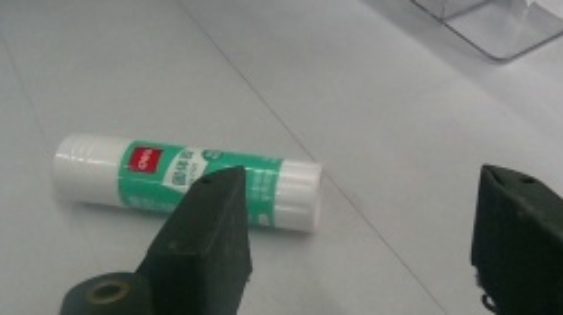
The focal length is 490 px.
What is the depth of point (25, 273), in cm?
17.0
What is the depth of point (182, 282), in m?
0.071
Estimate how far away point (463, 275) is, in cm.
17.0
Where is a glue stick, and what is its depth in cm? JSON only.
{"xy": [117, 170], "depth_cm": 16.9}
